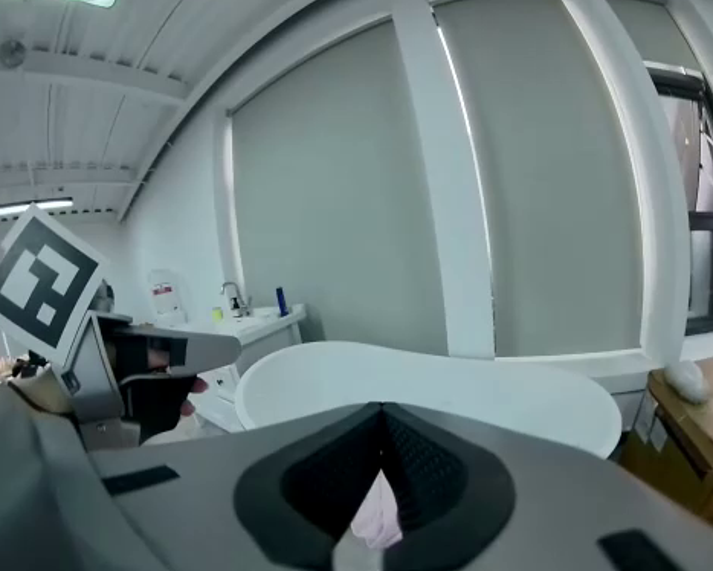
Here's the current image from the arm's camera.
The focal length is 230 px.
lens-to-surface at column 229, row 203 distance ... 1.79 m
sensor-to-surface at column 254, row 332 distance ... 1.05 m
the surface at column 312, row 176 depth from viewpoint ... 1.38 m
nearer to lens (the surface at column 257, row 153 / the surface at column 281, row 351) ... the surface at column 281, row 351
the surface at column 301, row 243 observed depth ... 1.49 m
